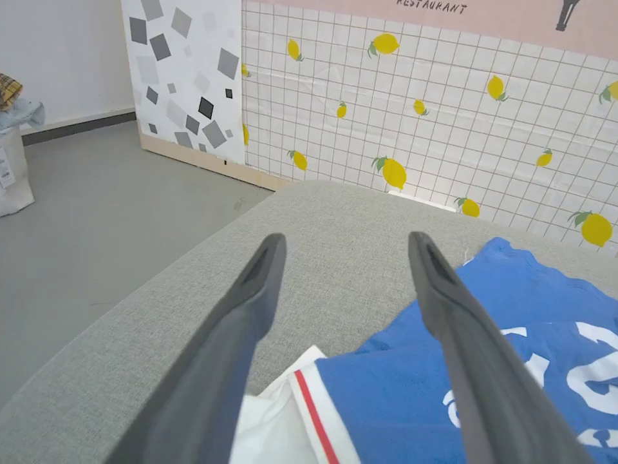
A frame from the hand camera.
What distance is there between the spot at (x=546, y=95) and the garment located at (x=542, y=361)? A rough figure will do.
Roughly 30 inches.
what is distance of the garment located at (x=542, y=361) to the camera
A rough figure will do.
Roughly 9 inches.
Depth reading at the spot at (x=546, y=95)? A rough figure will do.
Roughly 28 inches.
How far back from the lens is the spot at (x=270, y=88)? A rough figure will do.
Roughly 40 inches.
What's the depth of the spot at (x=604, y=51) in this frame? A rough figure will do.
Roughly 24 inches.
Measure the spot at (x=604, y=51) to the spot at (x=589, y=434), straight line. A rough figure will do.
Roughly 33 inches.
Is the spot at (x=589, y=434) nearer than 20 inches to the camera or not? (yes/no)
Yes.
